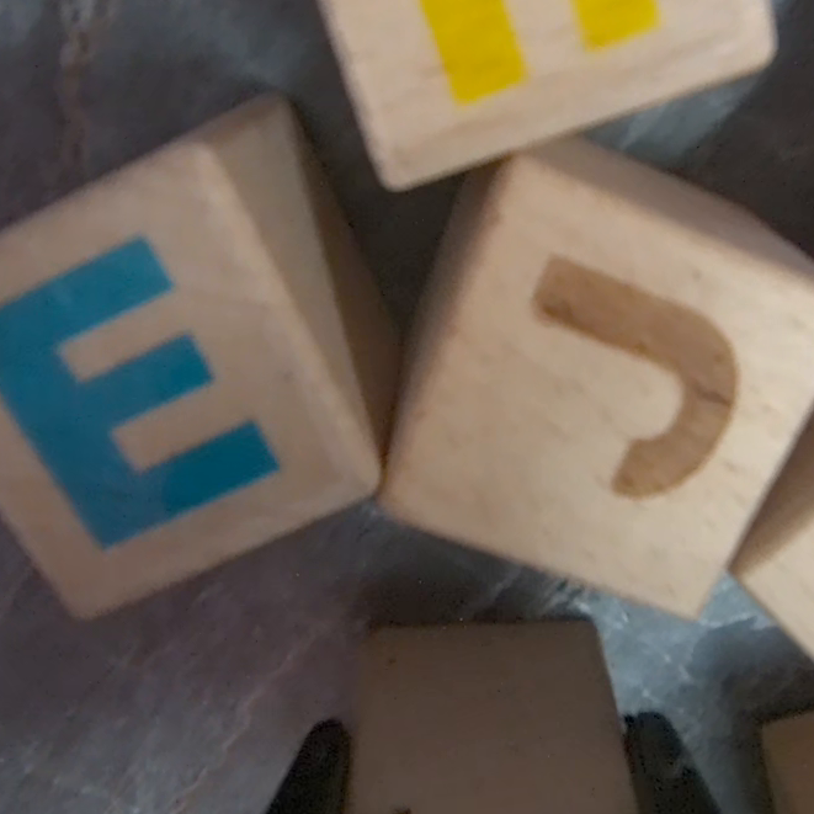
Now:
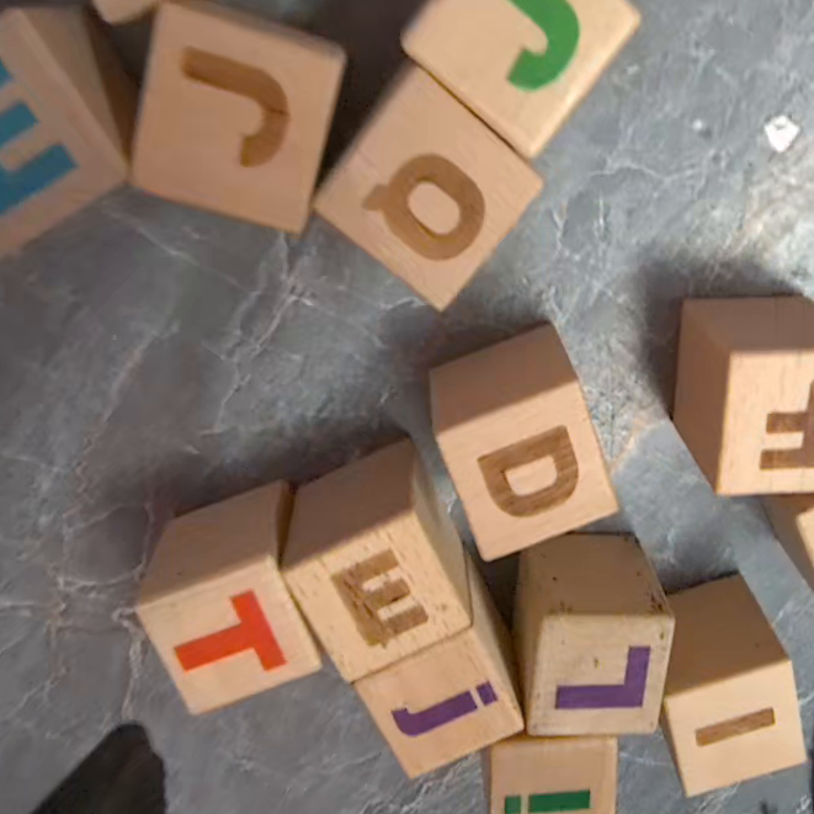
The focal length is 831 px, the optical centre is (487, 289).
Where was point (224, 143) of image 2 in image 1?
[590, 449]
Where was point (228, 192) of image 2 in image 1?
[573, 537]
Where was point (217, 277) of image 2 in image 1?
[445, 558]
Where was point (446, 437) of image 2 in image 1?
out of view
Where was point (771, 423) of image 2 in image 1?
out of view
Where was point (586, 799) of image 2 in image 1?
out of view
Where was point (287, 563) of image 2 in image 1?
out of view
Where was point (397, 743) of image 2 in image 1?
out of view
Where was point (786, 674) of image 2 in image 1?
out of view
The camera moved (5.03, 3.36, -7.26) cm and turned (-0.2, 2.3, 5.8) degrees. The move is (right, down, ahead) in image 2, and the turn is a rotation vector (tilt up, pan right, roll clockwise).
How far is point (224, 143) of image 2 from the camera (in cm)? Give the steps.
Match in image 1: (590, 449)
Lens distortion: small, but non-square pixels can throw off triangulation
Depth by eye ≈ 13.8 cm
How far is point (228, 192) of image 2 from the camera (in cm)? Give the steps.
Match in image 1: (573, 537)
Lens distortion: small, but non-square pixels can throw off triangulation
Depth by eye ≈ 14.1 cm
